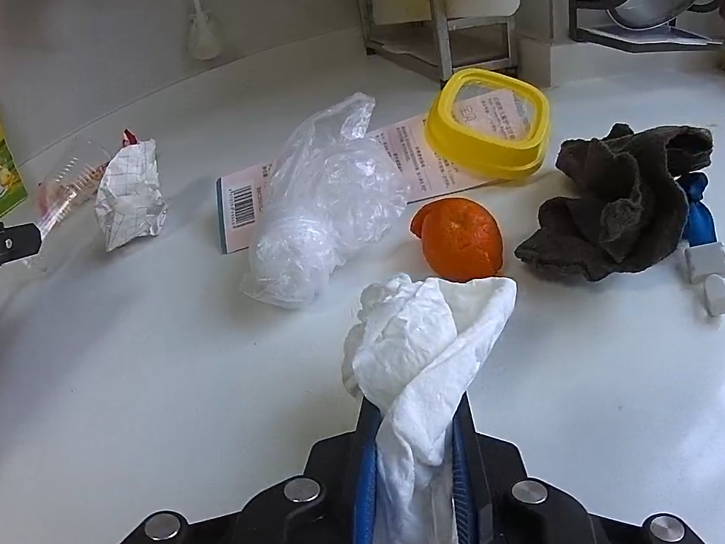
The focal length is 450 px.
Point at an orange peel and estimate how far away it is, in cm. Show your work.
Position in the image: (461, 236)
Opposite edges: (421, 247), (499, 230)
Size in pixels = sqrt((499 - 421)^2 + (247 - 230)^2) = 80 px
Physical size ≈ 3.3 cm
Distance from the camera = focal length * physical size / size in pixels = 450 * 3.3 / 80 = 18.6 cm
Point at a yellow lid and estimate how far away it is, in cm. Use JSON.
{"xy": [486, 122], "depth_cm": 23.9}
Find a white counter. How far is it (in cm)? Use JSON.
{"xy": [117, 388], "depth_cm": 17.3}
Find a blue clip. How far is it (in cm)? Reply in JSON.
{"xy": [698, 220], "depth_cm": 18.0}
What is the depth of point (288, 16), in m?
0.459
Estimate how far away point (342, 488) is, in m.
0.080
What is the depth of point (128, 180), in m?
0.230
